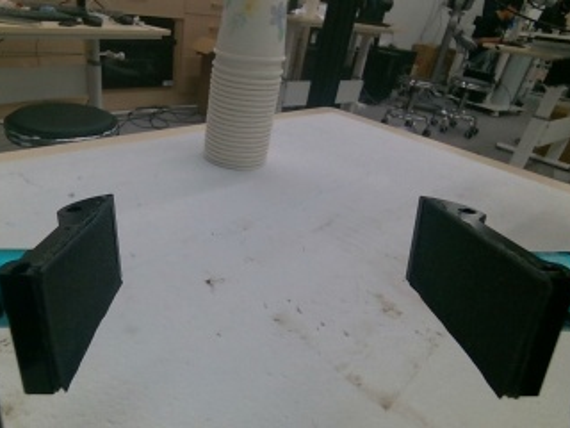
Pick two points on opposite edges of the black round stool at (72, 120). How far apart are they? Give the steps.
Real span: about 30.1 cm
Opposite edges: (4, 128), (112, 116)
Span in the image = sqrt((112 - 4)^2 + (128 - 116)^2) = 109 px
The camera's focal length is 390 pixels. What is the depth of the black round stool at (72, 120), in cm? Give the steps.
Depth = focal length * real span / span in the image = 390 * 30.1 / 109 = 107.7 cm
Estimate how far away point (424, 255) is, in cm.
10.1
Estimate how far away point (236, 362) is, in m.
0.20
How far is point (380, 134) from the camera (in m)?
0.61
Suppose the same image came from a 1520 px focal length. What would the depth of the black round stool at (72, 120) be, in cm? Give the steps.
Depth = focal length * real span / span in the image = 1520 * 30.1 / 109 = 419.7 cm
